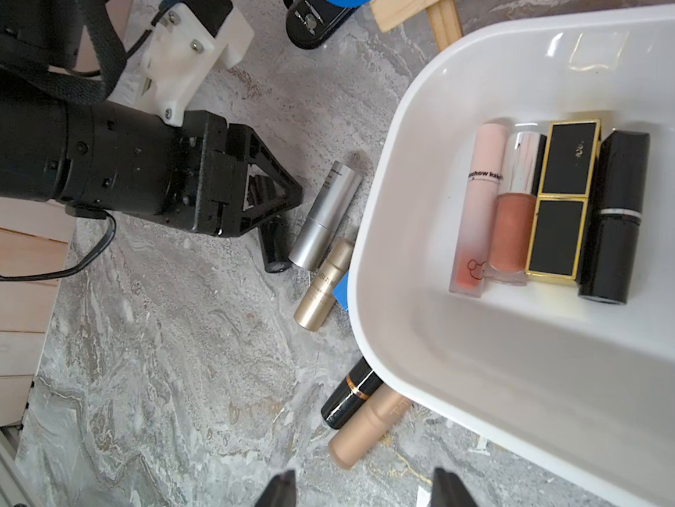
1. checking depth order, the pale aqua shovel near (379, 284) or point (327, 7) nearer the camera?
This photo doesn't show any pale aqua shovel.
2. Tell me if point (406, 495) is nearer to the camera than 0.09 meters.
No
3. Find a black tube and give the pixel.
(614, 213)
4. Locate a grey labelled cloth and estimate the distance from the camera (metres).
I'd need a view that shows the grey labelled cloth, and this one doesn't.
5. Judging by depth only, is point (224, 126) nearer to the viewer than the peach gloss near (516, 213)?
No
6. Is the pink gloss near (477, 207) out past 0.15 meters from the camera?
Yes
